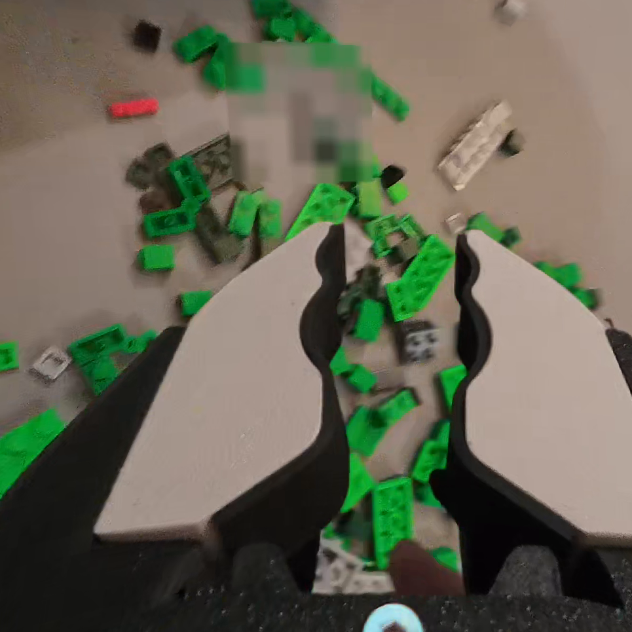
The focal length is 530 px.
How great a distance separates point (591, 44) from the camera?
0.903 ft

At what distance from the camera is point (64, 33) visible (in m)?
0.195

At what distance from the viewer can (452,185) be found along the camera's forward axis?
24.0cm

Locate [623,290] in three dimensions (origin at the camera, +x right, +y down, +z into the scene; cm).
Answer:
(17.5, -1.5, 26.9)

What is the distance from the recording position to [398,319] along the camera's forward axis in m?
0.213

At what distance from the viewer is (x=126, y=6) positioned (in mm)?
201

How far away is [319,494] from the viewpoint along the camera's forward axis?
0.075 metres

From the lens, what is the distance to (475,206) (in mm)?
243

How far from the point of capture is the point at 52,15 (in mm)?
194

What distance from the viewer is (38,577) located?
2.59 inches
